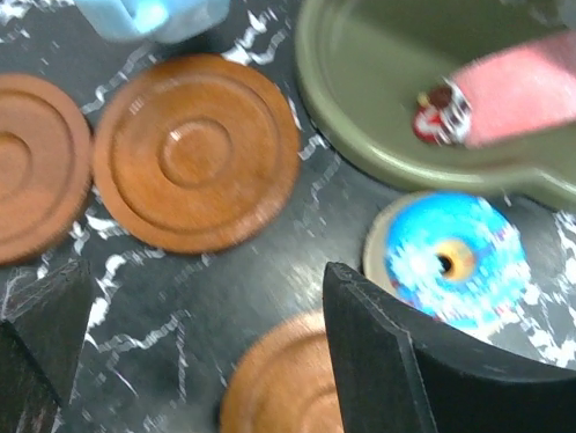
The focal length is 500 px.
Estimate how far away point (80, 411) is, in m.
0.244
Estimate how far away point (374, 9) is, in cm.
28.6
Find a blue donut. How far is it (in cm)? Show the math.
Location: (451, 220)
Edge pixels: (391, 224), (524, 291)
Size in the image = √((524 − 391)² + (291 − 224)²) = 149 px
Physical size ≈ 6.2 cm
Depth = focal length × physical size ÷ size in the image = 500 × 6.2 ÷ 149 = 20.8 cm
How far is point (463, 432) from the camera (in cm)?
6.3
